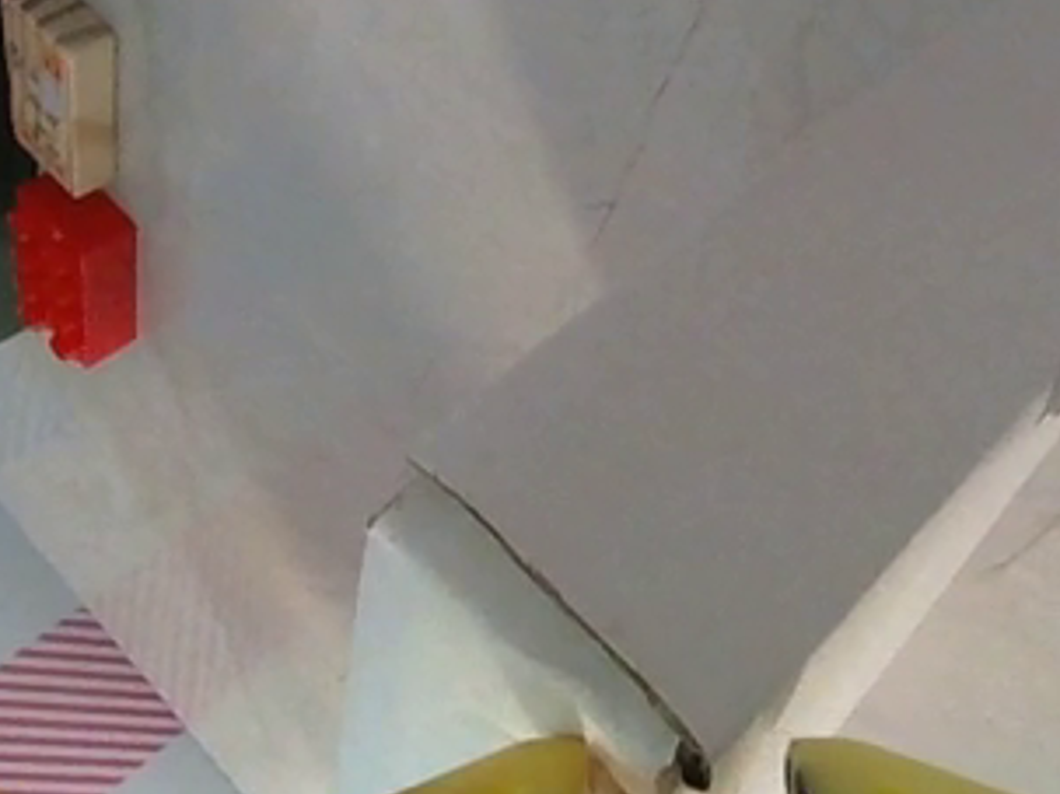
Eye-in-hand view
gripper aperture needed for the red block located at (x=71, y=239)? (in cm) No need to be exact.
4cm

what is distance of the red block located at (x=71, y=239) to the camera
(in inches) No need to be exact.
16in

